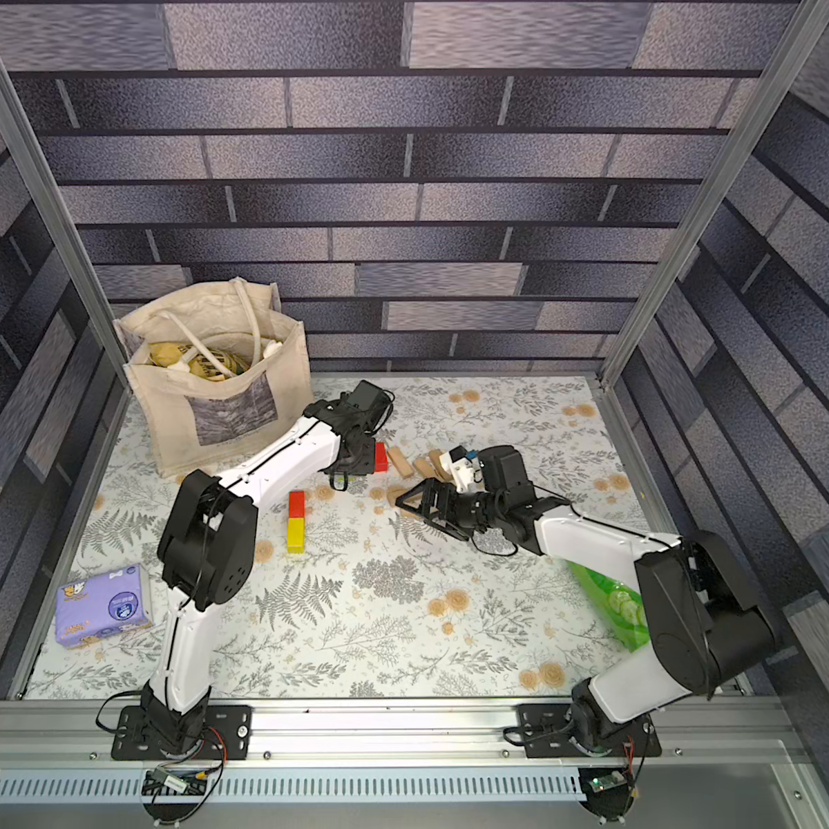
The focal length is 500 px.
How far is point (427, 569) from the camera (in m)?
0.93
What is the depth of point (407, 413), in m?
1.17
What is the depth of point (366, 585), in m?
0.91
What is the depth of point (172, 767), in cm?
73.0
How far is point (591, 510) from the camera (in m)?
1.00
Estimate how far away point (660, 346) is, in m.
1.08
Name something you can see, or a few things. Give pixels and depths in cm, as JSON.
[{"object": "purple white small box", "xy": [117, 601], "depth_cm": 82.6}, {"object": "beige canvas tote bag", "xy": [213, 364], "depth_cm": 91.0}, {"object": "aluminium front rail", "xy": [352, 731], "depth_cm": 77.1}, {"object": "yellow items inside bag", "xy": [160, 354], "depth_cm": 92.3}]
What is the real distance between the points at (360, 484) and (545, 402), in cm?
49.9
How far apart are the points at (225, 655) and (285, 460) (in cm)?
43.0
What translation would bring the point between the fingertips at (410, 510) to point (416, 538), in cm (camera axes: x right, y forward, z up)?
2.0, 6.3, -6.4
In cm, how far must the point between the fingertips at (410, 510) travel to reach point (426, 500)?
10.2
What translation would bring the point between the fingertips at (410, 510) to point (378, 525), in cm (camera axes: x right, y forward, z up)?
-5.2, 8.8, -4.4
